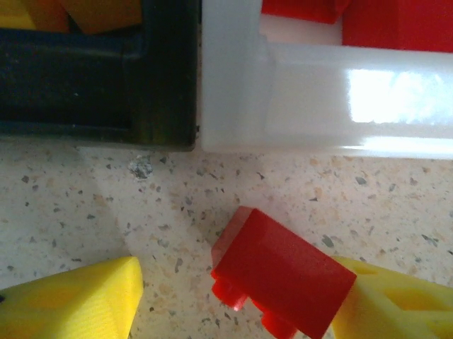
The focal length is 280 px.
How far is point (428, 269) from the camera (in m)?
0.102
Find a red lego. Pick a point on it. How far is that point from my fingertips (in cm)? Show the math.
Where the fingertips would meet: at (230, 270), depth ≈ 9.3 cm
Red lego: at (299, 286), depth ≈ 6.7 cm
Ahead = object depth - fingertip depth = 6.7 - 9.3 = -2.6 cm
Right of the fingertips ≈ 1.7 cm
Down from the fingertips ≈ -0.5 cm
Straight-line distance = √(ahead² + right² + down²) = √((-2.6)² + 1.7² + (-0.5)²) = 3.1 cm
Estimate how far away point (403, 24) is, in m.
0.075
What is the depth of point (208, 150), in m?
0.071
